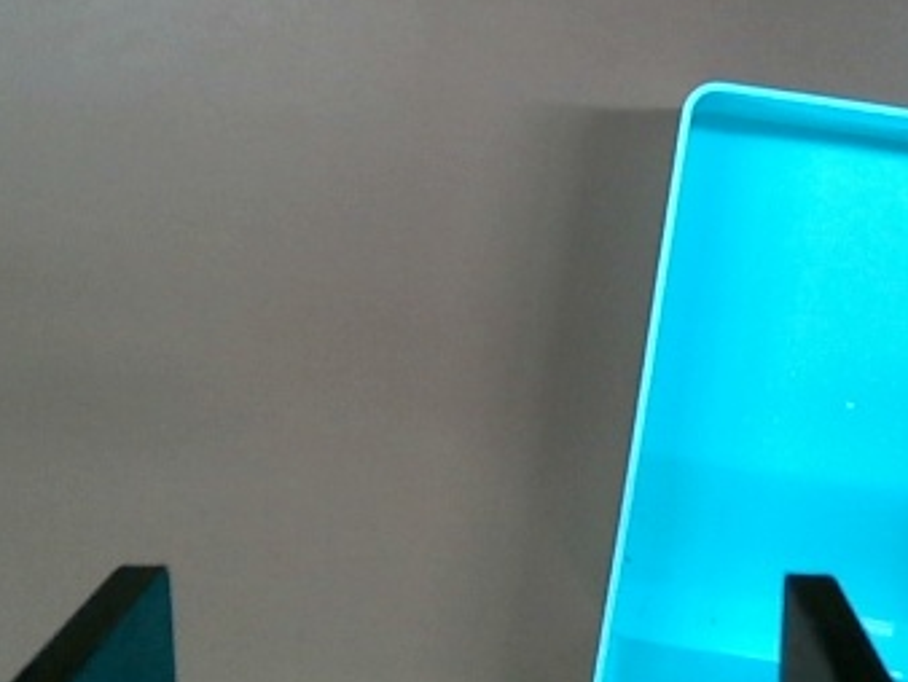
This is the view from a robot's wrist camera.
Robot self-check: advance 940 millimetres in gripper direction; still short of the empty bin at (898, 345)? nope
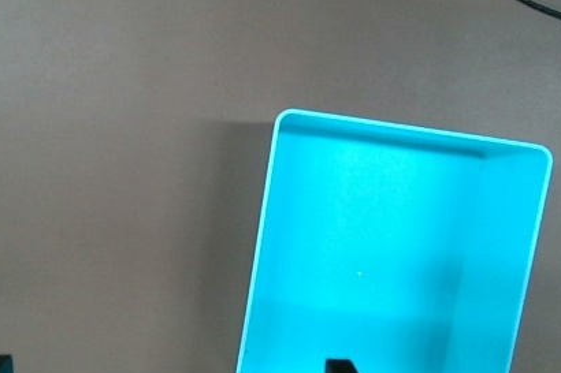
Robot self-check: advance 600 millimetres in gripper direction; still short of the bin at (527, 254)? nope
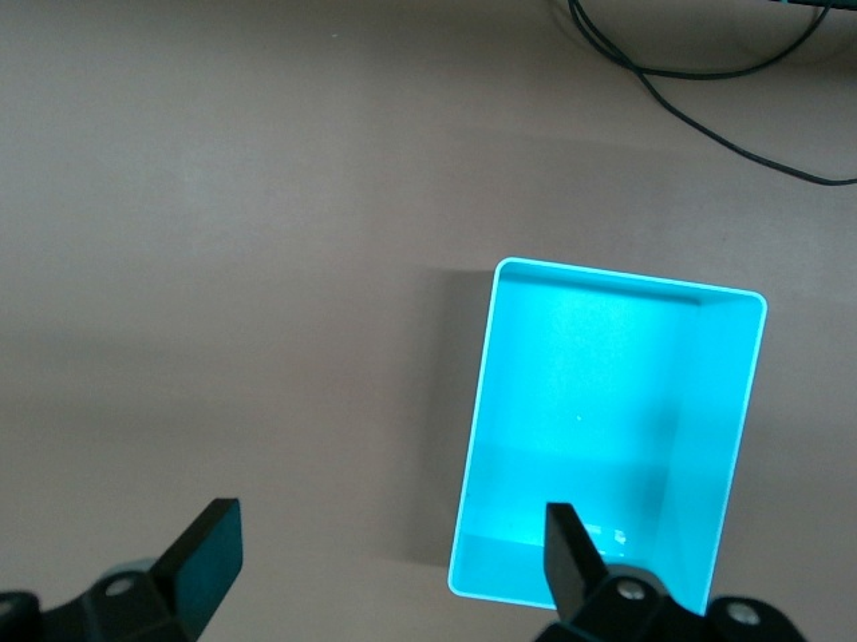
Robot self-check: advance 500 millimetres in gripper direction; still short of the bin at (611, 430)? nope
